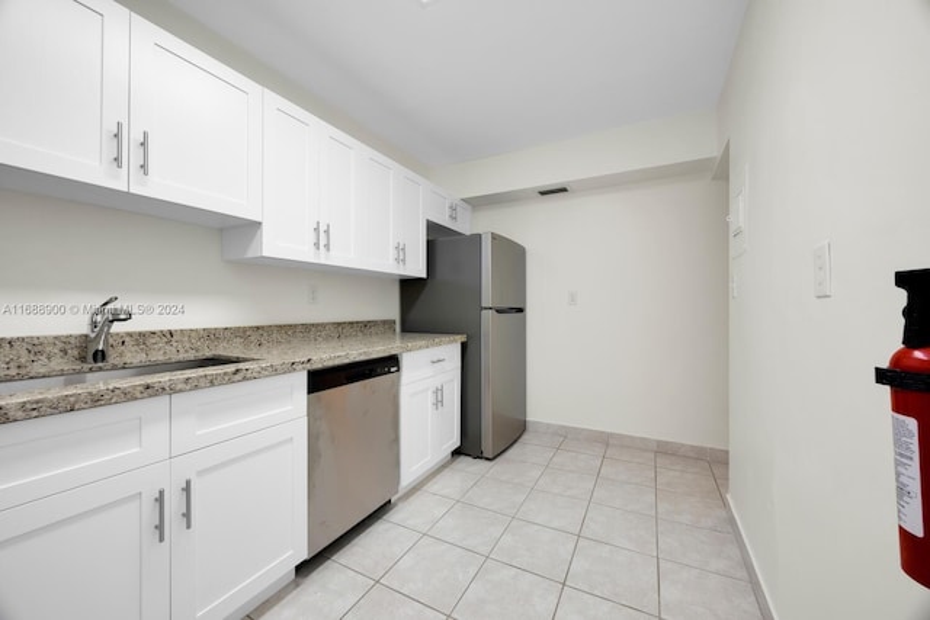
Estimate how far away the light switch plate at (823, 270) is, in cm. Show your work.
Endpoints: (822, 242), (823, 298)
Physical size ≈ 13.8 cm
Size in the image = √((823 − 822)² + (298 − 242)²) = 56 px
Focal length ≈ 360 px
Depth = focal length × physical size ÷ size in the image = 360 × 13.8 ÷ 56 = 88.7 cm
